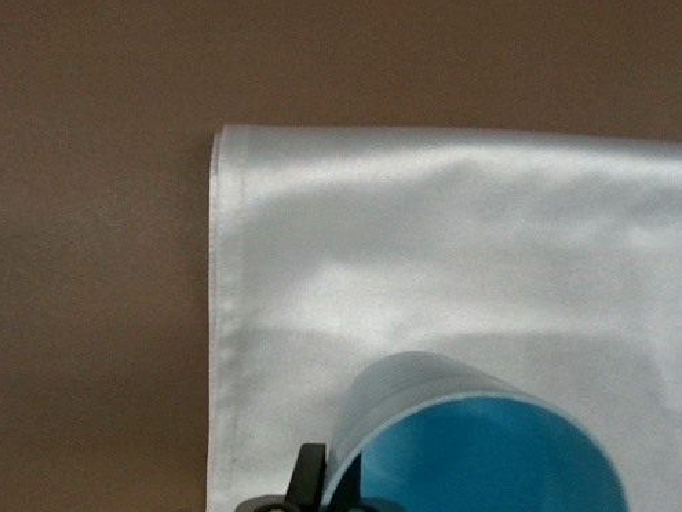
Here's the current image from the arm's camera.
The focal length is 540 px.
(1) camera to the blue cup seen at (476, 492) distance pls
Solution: about 19.3 centimetres
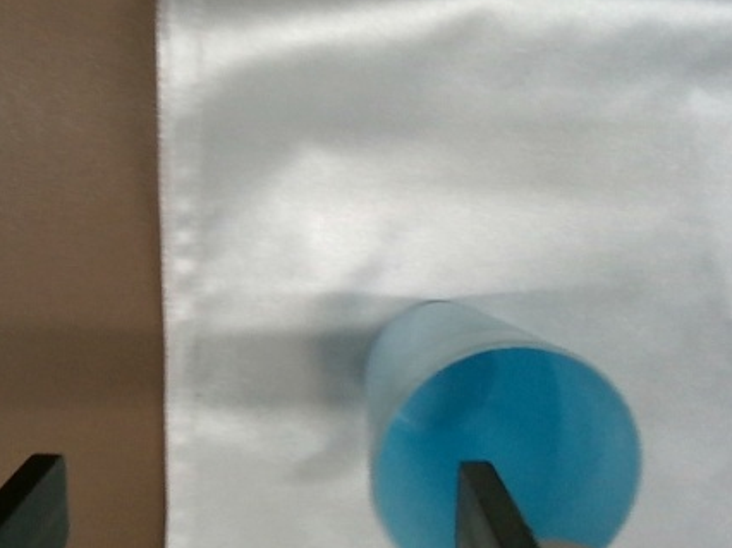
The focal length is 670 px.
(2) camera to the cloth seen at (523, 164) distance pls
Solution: about 25.6 centimetres
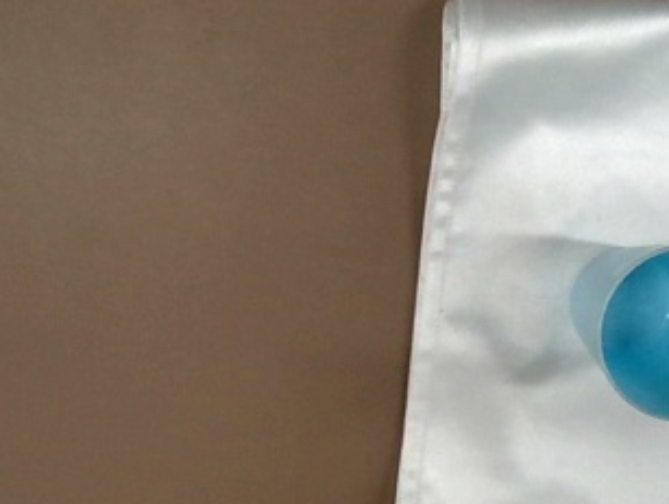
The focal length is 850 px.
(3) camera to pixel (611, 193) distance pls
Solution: about 42.4 centimetres
